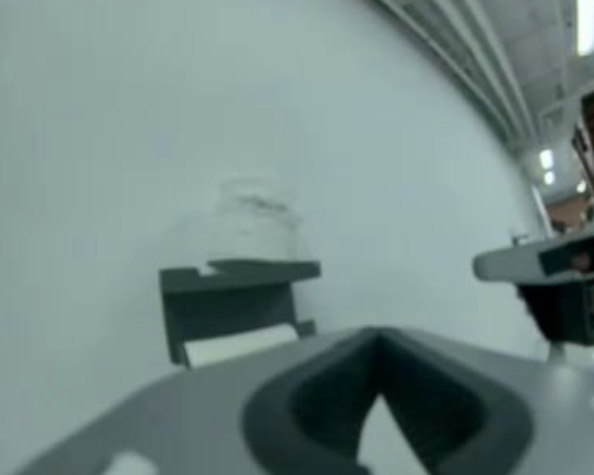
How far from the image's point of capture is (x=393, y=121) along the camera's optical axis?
2.148 ft

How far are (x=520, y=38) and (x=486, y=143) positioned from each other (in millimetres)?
1275

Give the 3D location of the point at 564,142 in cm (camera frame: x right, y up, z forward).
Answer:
(510.9, 182.6, 252.5)

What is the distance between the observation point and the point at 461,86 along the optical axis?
5.386 feet

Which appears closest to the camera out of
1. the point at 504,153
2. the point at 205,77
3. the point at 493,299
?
the point at 205,77

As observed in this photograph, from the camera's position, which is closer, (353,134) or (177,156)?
(177,156)

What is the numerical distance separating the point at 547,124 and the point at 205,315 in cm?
478.7

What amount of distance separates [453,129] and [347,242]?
3.652 feet

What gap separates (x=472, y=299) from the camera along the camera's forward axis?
627mm

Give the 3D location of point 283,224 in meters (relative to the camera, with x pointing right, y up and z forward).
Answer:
(-0.015, 0.014, 0.268)

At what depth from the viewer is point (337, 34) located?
2.080 ft

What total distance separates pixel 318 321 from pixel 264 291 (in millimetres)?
97

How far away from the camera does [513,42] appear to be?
121.4cm

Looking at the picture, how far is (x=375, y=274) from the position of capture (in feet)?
1.461

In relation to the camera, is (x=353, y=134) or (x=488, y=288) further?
(x=488, y=288)

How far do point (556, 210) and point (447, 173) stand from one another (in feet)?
22.635

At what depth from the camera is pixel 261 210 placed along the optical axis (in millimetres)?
258

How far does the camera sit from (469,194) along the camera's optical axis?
0.874 metres

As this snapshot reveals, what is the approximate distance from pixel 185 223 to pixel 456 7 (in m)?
2.072

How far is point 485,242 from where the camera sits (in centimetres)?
82.5

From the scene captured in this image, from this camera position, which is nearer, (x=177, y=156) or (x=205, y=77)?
(x=177, y=156)

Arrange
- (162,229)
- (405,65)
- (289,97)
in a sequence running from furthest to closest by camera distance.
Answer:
(405,65) > (289,97) > (162,229)

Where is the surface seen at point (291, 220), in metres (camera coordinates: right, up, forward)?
(-0.007, 0.020, 0.278)
